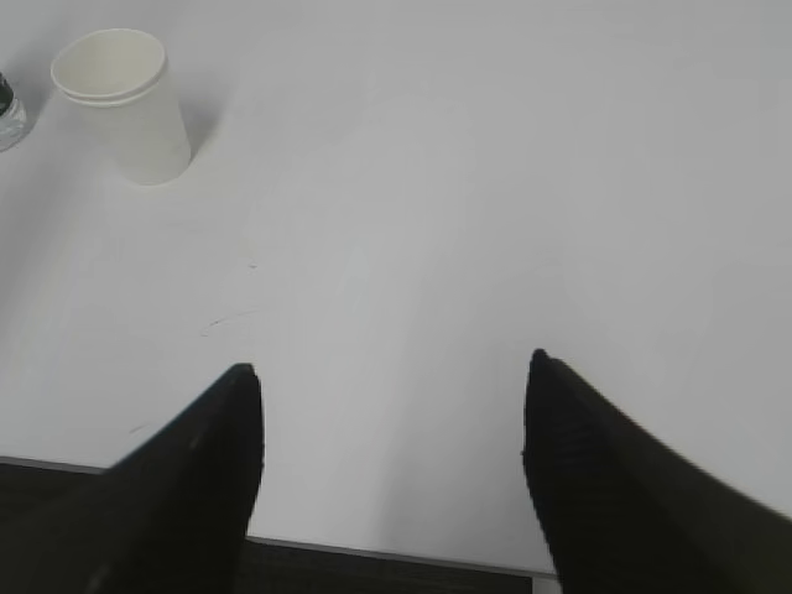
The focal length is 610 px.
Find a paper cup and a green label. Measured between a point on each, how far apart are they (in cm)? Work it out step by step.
Paper cup: pixel (111, 73), depth: about 42.5 cm
Green label: pixel (6, 95), depth: about 46.5 cm
Gap in the image plane: about 9.9 cm
Depth gap = 46.5 - 42.5 = 4.0 cm
Straight-line distance = sqrt(gap in the image plane^2 + depth gap^2) = sqrt(9.9^2 + 4.0^2) = 10.7 cm
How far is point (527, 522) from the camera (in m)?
0.311
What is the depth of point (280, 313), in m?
0.385
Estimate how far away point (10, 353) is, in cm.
37.4
